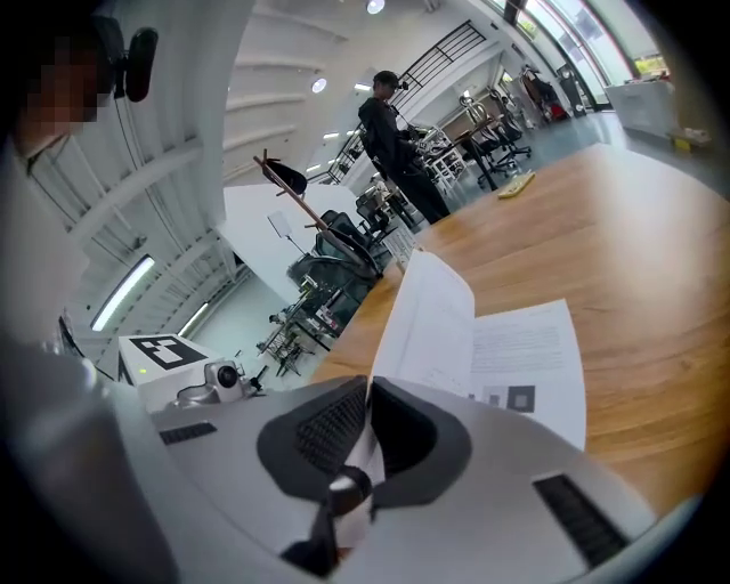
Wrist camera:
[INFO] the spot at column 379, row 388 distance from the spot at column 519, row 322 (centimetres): 21
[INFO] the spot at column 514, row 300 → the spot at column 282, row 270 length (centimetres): 335
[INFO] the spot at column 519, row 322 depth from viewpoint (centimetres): 18
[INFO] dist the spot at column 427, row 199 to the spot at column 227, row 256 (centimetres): 411
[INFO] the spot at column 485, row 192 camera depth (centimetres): 181
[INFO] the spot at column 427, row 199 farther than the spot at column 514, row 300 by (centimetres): 124
